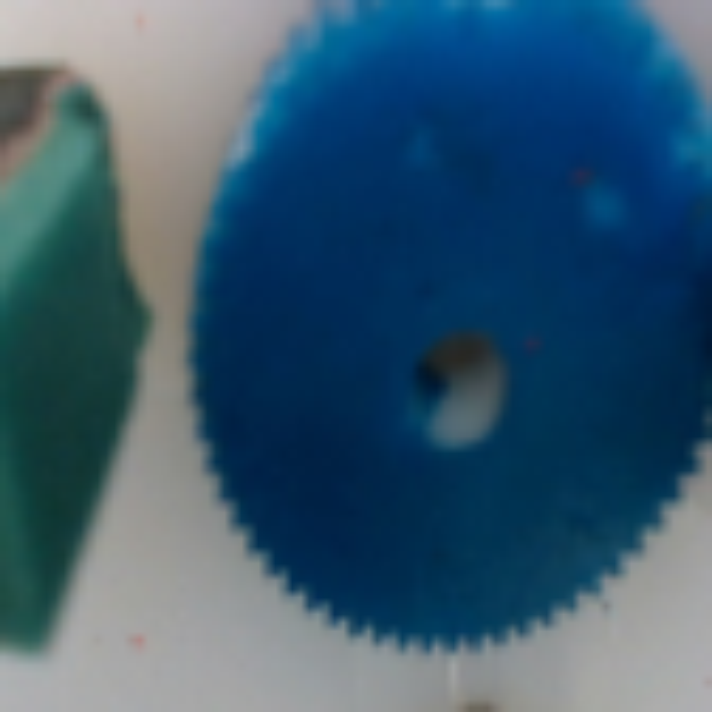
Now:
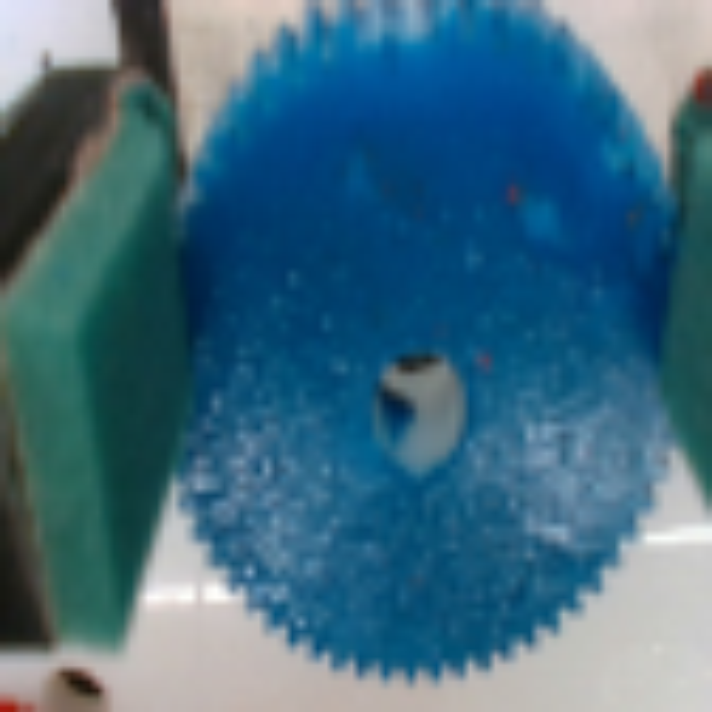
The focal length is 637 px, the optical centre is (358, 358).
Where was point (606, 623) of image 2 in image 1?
out of view
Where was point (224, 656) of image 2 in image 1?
out of view
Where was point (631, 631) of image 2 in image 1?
out of view
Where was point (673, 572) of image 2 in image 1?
out of view
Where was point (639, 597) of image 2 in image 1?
out of view
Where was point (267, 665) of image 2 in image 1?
out of view
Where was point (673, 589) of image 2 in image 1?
out of view
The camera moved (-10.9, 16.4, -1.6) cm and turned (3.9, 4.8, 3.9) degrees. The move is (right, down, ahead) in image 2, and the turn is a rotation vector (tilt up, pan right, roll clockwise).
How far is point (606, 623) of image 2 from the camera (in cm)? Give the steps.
Same point in image 1: out of view, so can't triangulate
Depth by eye: about 42.3 cm
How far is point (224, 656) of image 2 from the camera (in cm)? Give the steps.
Same point in image 1: out of view, so can't triangulate
Depth by eye: about 42.8 cm
